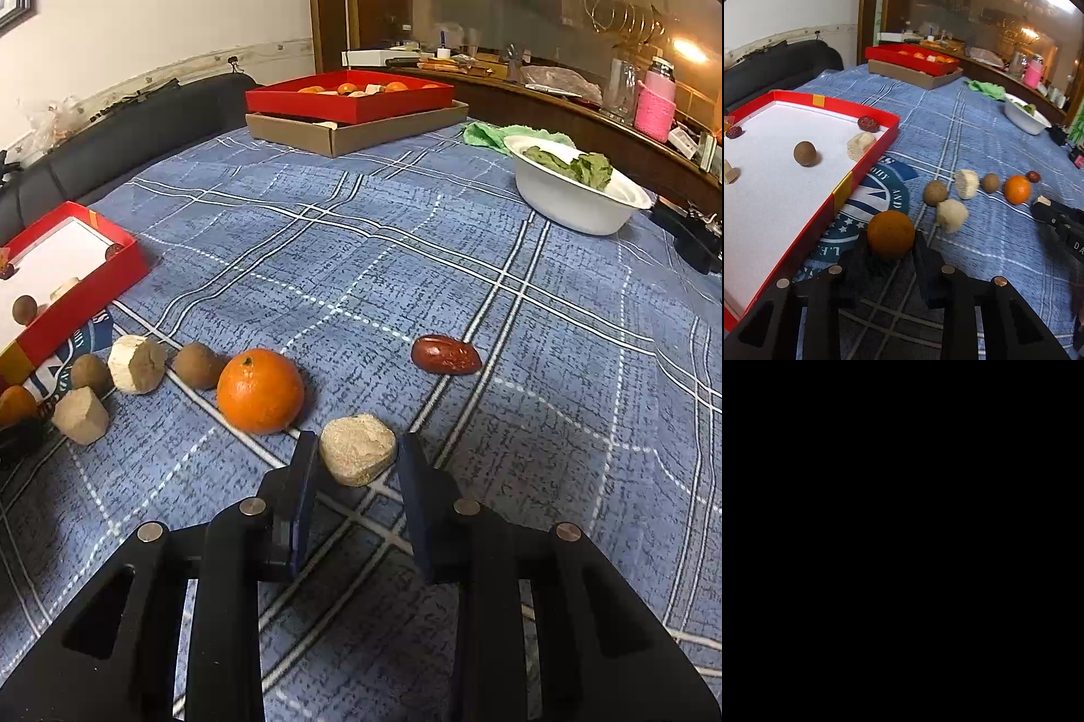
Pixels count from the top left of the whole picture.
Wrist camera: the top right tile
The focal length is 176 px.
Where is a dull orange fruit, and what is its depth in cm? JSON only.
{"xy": [890, 234], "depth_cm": 10.5}
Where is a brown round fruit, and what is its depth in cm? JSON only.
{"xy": [804, 153], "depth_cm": 15.0}
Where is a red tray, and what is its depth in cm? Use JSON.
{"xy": [866, 112], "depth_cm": 21.8}
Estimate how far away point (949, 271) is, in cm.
7.4
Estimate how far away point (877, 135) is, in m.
0.217
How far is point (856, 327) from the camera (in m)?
0.089
